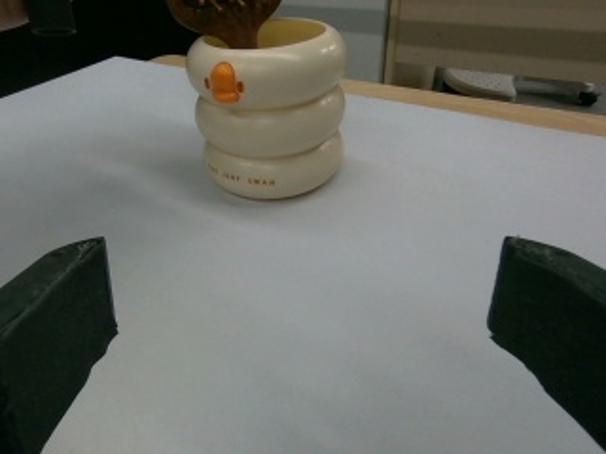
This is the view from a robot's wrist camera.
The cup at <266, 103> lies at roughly 23.8 centimetres from the camera.
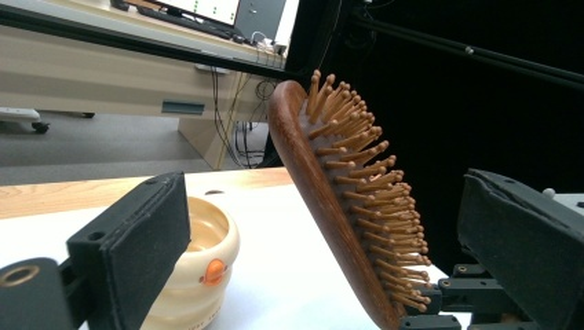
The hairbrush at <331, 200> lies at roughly 11.7 centimetres from the camera.
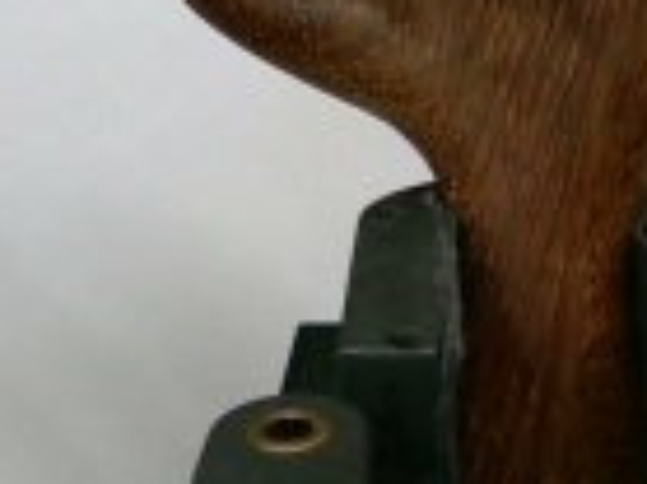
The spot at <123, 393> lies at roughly 29.1 centimetres from the camera.
